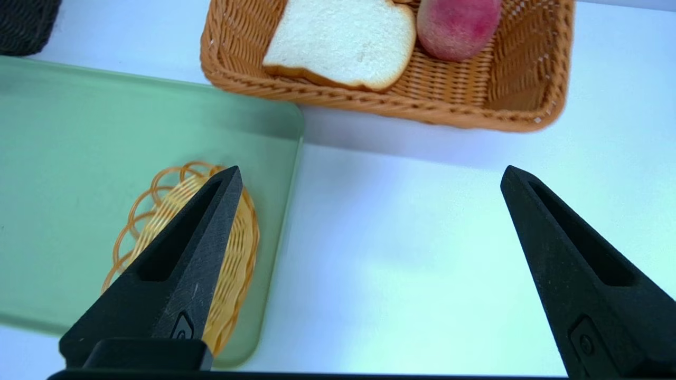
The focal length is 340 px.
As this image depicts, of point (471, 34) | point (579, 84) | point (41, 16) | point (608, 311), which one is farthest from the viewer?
point (41, 16)

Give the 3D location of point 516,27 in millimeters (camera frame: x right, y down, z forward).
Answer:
(168, -158, 325)

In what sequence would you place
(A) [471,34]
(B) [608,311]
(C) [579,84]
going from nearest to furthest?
(B) [608,311], (A) [471,34], (C) [579,84]

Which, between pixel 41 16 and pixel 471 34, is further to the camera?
pixel 41 16

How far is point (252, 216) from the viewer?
1.010 ft

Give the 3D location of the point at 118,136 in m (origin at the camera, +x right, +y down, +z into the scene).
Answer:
(-0.236, -0.059, 0.360)

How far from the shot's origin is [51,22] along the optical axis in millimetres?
392

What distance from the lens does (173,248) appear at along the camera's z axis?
0.275 feet

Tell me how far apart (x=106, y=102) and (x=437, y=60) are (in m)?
0.356

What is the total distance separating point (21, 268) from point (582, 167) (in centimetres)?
56.6

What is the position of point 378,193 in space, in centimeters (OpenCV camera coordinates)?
(3.8, 0.2, 33.9)

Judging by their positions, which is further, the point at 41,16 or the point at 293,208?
the point at 41,16

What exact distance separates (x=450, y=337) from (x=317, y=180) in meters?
0.192

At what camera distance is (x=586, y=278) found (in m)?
0.074

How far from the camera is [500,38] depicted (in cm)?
34.5

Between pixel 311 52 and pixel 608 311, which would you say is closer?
pixel 608 311

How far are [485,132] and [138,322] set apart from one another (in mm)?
349

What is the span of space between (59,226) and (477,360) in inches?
16.82

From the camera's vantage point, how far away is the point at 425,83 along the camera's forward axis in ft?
1.150

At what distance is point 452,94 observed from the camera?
347mm

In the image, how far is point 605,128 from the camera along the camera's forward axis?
13.48 inches

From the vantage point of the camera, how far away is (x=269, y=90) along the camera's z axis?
270 millimetres

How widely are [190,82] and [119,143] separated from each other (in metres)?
0.099
